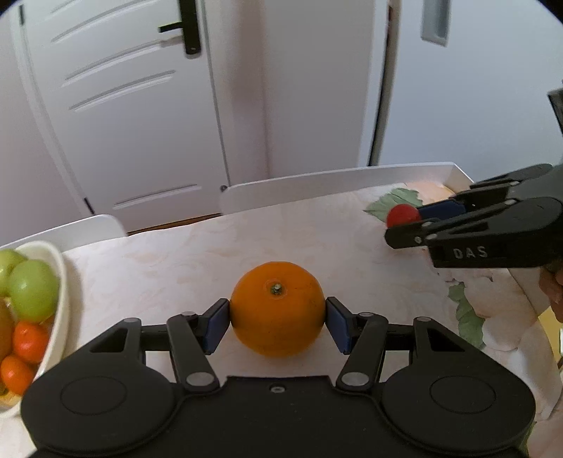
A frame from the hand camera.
The Euclidean distance from point (144, 230) to the white bowl @ (62, 303) measures 52 inches.
In the real scene, the orange @ (278, 309) and the table @ (196, 260) are separated by 5 inches, point to point.
The segment joining point (251, 382) and point (98, 234) has a length of 10 inches.
Given the white bowl @ (62, 303) and point (448, 160), the farther one from the lens is point (448, 160).
Point (430, 198) has a depth from the camera of 10 inches.
The distance between the lens and the table @ (196, 260) is 9 inches.
